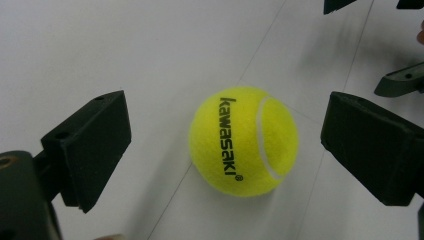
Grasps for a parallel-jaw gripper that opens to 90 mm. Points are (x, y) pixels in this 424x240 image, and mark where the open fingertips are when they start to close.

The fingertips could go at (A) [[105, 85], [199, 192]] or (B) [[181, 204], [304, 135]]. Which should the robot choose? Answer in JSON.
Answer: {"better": "B", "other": "slips"}

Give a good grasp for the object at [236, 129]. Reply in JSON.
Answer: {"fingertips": [[192, 95], [287, 200]]}

